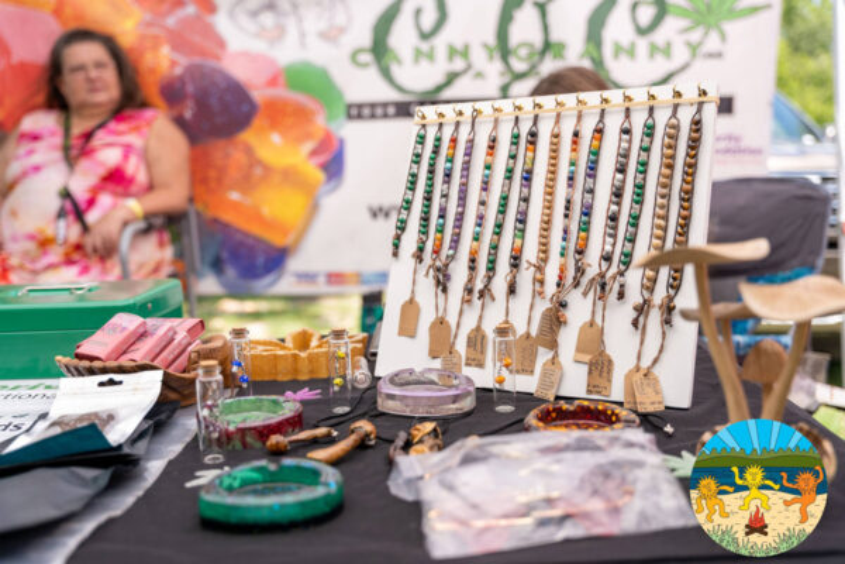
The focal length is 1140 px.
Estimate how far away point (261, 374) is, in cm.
106.5
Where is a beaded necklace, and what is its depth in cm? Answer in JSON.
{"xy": [638, 374], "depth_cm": 95.3}
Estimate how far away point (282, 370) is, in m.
1.065
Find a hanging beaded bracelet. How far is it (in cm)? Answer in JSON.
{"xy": [409, 189], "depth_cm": 106.8}
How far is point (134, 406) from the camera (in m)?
0.868
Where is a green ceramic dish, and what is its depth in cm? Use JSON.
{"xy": [273, 494], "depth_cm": 76.3}
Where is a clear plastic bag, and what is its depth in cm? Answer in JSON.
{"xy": [541, 491], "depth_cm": 74.0}
